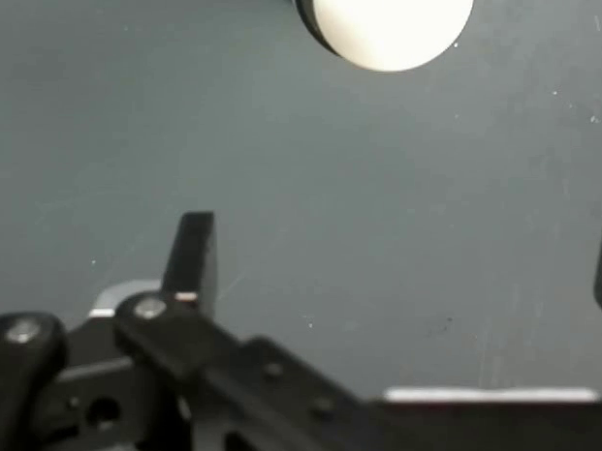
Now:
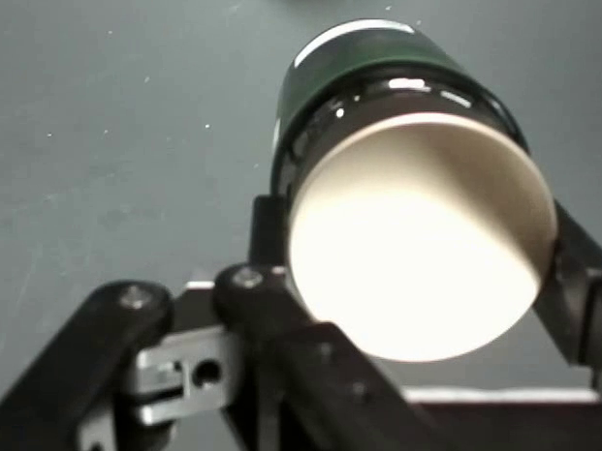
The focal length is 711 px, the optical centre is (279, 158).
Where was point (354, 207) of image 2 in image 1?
out of view
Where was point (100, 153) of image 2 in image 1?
out of view
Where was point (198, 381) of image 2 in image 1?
on the gripper
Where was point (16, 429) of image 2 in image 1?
on the gripper
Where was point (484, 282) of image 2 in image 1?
out of view
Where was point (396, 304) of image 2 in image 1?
out of view
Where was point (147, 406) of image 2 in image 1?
on the gripper
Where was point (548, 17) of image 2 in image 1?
out of view
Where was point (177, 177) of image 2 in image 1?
out of view
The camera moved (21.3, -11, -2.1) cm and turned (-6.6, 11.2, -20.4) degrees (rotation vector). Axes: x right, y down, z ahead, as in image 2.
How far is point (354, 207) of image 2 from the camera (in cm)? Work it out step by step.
Same point in image 1: out of view, so can't triangulate
Depth by eye: about 14.9 cm
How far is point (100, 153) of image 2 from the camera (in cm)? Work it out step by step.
Same point in image 1: out of view, so can't triangulate
Depth by eye: about 38.6 cm
